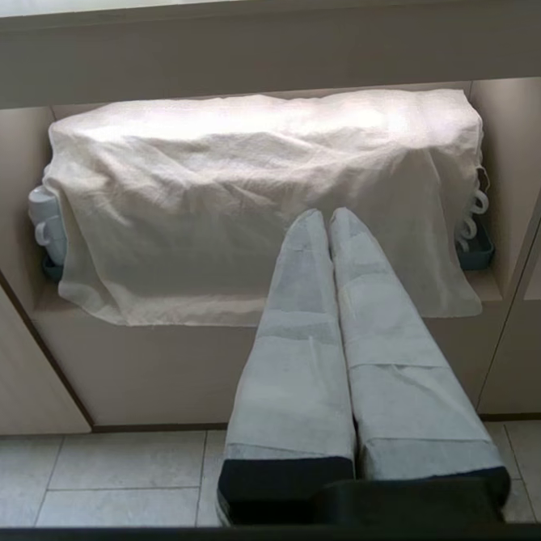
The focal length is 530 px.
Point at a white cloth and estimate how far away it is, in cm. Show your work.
Location: (256, 202)
Opposite edges: (64, 219), (473, 201)
Size in pixels = sqrt((473 - 64)^2 + (219 - 201)^2) = 409 px
Real size ≈ 67.6 cm
Distance from the camera = focal length * real size / size in pixels = 530 * 67.6 / 409 = 87.6 cm
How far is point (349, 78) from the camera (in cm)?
59.8
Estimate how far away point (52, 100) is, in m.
0.62
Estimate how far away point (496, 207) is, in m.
0.86
